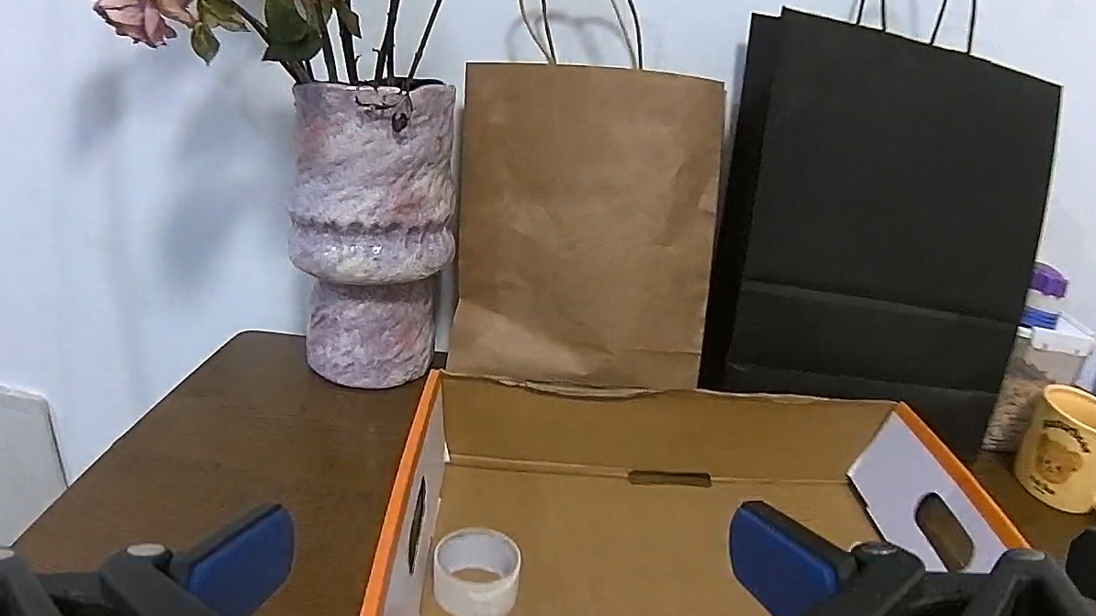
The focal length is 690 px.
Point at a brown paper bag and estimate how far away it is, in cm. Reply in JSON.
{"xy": [591, 223], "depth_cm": 51.7}
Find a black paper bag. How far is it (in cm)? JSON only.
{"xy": [885, 214], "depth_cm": 44.2}
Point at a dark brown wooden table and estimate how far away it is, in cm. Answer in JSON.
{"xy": [261, 453], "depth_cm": 44.6}
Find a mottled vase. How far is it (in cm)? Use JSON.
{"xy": [375, 237], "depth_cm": 48.5}
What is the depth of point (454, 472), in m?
0.44
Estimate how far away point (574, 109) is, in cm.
50.0
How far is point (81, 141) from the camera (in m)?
0.61
